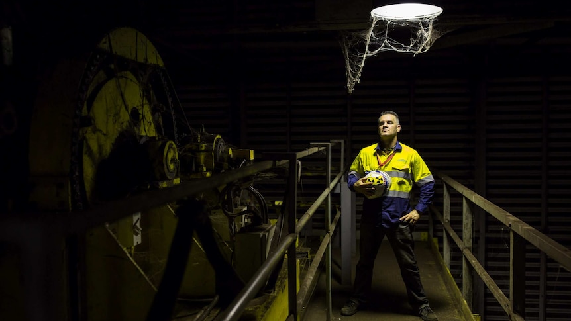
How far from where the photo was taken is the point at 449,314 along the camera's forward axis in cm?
468

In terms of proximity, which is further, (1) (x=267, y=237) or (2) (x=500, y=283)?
(2) (x=500, y=283)

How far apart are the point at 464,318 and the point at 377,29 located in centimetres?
443

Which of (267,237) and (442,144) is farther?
(442,144)

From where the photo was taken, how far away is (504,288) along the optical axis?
802 cm

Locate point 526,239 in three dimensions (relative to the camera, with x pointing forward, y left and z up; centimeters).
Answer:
(236, -122, -40)

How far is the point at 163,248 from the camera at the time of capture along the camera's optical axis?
3.69 metres

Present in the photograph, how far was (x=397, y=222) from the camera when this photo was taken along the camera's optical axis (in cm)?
457

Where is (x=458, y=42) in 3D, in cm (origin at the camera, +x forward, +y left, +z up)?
(634, -235, 160)

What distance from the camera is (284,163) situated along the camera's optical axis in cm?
273

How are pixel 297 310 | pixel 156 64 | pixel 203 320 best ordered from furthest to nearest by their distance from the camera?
1. pixel 156 64
2. pixel 203 320
3. pixel 297 310

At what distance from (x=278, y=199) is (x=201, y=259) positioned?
4.64 m

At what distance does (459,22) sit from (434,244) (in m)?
3.23

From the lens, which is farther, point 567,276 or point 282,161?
point 567,276

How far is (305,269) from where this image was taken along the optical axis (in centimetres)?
598

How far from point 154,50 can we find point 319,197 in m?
1.75

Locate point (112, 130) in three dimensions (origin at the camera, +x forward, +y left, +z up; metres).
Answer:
(3.09, 1.14, 0.20)

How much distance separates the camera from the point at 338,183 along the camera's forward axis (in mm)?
5609

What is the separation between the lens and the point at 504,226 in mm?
7289

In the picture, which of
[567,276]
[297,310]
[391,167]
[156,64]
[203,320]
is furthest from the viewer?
[567,276]

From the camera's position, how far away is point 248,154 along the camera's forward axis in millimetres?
4121

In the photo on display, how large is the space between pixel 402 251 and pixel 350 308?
81cm

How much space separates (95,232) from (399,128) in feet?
10.3
